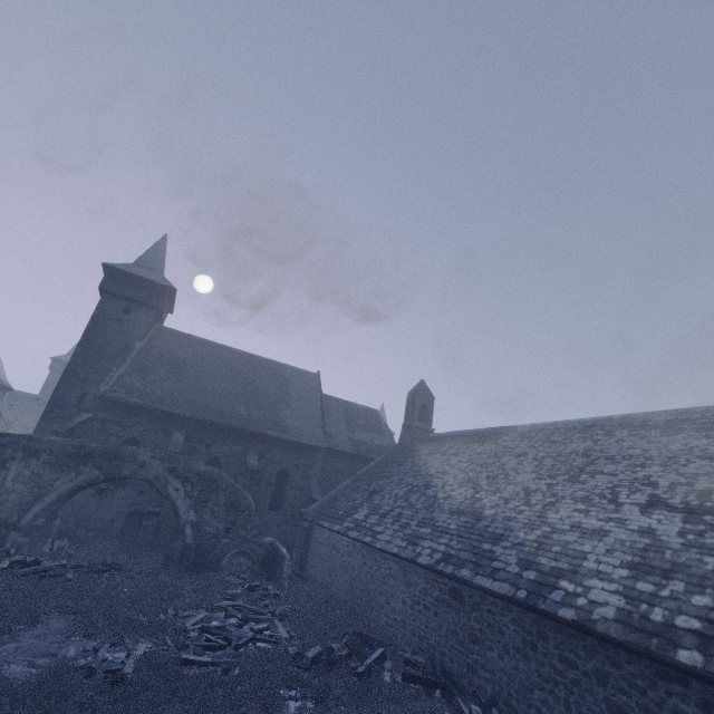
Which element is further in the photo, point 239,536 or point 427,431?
point 427,431

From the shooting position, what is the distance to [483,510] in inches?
492

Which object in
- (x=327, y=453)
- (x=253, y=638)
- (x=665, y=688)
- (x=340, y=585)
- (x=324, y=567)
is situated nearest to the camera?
(x=665, y=688)

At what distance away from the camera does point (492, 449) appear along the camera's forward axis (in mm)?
16891

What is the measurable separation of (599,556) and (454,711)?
5.00m

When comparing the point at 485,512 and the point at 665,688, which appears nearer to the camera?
the point at 665,688

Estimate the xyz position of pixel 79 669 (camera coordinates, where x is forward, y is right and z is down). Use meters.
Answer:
(7.66, -5.95, 6.71)

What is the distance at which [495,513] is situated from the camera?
1196cm

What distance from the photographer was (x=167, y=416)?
66.6 feet

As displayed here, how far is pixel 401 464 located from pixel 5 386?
2864 cm

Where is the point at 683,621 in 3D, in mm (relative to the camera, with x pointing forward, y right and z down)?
(6312, 5770, 4685)

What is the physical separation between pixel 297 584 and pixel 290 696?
8.48 metres

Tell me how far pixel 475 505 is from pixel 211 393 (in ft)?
55.8

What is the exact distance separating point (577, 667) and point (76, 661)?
1029 cm

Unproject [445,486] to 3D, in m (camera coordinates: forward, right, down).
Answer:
(15.55, 3.86, 5.66)

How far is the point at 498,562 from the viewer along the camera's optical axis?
9859 mm

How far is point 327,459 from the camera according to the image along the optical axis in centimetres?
2445

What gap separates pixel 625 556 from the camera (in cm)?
808

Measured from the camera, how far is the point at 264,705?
23.3 ft

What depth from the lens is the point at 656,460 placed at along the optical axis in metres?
10.7

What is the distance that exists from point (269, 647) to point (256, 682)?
2704 mm

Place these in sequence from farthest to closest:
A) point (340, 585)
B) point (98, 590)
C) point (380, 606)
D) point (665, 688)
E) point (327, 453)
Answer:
1. point (327, 453)
2. point (340, 585)
3. point (380, 606)
4. point (98, 590)
5. point (665, 688)
